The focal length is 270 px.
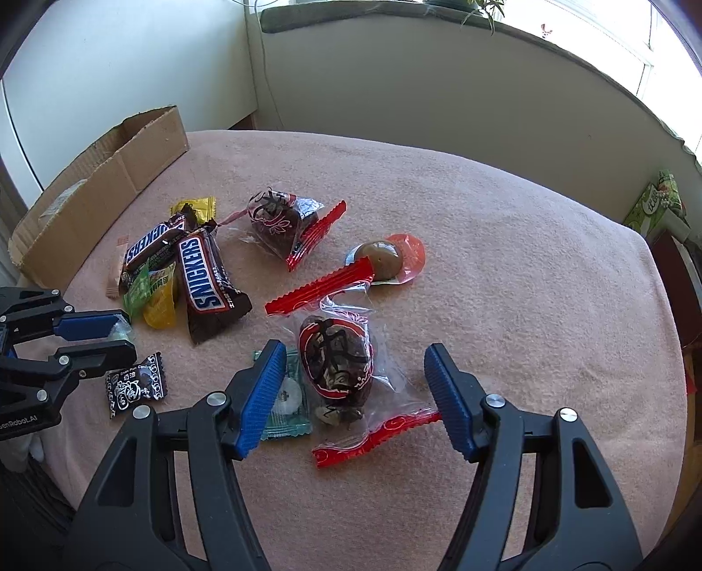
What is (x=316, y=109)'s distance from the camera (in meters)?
0.608

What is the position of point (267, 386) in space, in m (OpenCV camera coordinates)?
(-0.031, 0.040, 0.090)

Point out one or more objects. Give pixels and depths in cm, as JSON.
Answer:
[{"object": "dark dried fruit", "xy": [338, 365], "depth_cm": 10.0}, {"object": "teal-wrapped sweet", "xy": [285, 400], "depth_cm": 11.2}]

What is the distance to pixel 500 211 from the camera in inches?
7.44

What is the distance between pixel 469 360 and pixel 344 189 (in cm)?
15.2

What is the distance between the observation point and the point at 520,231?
0.178m

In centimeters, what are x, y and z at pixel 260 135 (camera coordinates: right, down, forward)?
(-10.7, -16.6, 27.2)

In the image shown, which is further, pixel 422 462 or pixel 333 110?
pixel 333 110

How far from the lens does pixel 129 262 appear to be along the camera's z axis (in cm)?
14.5

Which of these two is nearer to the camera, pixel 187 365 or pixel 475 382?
pixel 475 382

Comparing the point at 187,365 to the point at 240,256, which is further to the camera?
the point at 240,256

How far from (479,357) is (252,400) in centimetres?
11.0

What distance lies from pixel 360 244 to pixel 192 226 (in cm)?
12.1

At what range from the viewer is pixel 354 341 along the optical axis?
0.102 meters

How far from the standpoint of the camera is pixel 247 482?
0.089m

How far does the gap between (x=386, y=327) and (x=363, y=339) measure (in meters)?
0.037

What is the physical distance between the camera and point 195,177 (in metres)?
0.226

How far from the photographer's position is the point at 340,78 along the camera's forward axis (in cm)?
52.7
